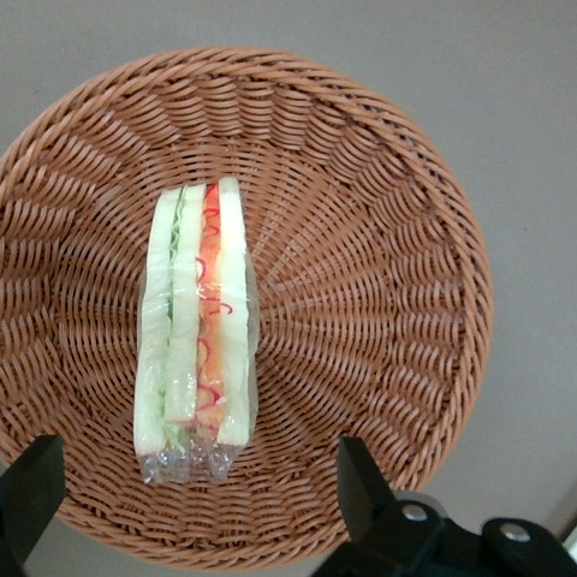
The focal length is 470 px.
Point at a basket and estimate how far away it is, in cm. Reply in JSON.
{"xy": [356, 301], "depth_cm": 29.0}
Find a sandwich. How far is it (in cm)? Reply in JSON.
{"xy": [196, 329], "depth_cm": 20.7}
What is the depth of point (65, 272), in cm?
29.1
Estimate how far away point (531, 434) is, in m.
0.33
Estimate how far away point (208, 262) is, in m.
0.23
